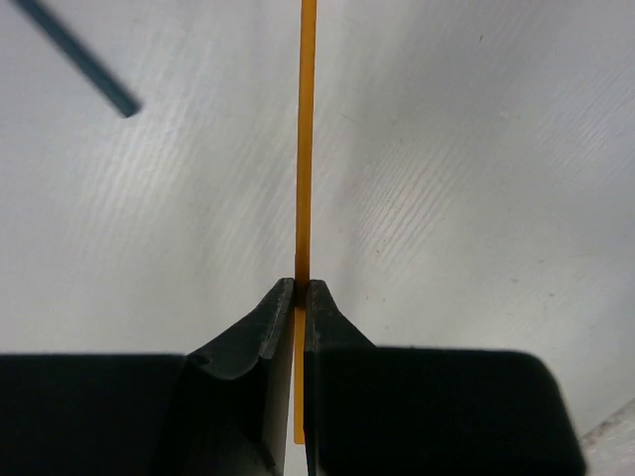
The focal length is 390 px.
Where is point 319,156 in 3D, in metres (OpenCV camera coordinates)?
(0.003, -0.039, 0.173)

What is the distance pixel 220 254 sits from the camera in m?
0.196

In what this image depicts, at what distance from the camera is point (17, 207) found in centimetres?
17.9

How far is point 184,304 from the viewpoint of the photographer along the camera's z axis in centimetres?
21.1

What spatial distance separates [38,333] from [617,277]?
0.327 m

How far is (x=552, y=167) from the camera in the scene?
0.590 ft

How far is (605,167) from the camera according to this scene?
0.593 ft

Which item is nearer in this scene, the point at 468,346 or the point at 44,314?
the point at 44,314

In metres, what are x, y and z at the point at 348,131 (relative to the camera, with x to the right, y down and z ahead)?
(0.015, -0.049, 0.168)

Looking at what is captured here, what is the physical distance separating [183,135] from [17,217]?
0.302 ft

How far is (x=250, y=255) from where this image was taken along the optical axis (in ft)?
0.646

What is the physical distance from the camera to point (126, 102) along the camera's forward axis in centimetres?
15.8

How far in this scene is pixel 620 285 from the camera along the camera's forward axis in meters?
0.216

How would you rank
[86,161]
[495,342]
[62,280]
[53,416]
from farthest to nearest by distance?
[495,342] > [62,280] > [86,161] > [53,416]

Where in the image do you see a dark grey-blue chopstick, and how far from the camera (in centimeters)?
(77, 58), 14.9 centimeters

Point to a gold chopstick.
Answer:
(307, 139)

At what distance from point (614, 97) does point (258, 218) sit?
166 mm

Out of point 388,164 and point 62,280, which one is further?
point 62,280

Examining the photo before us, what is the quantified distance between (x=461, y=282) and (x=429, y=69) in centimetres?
11.1
